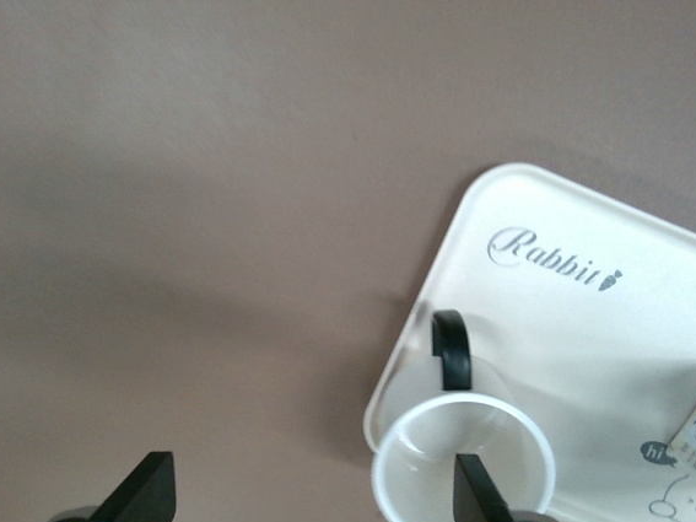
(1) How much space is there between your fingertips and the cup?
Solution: Around 18.8 cm to the cup.
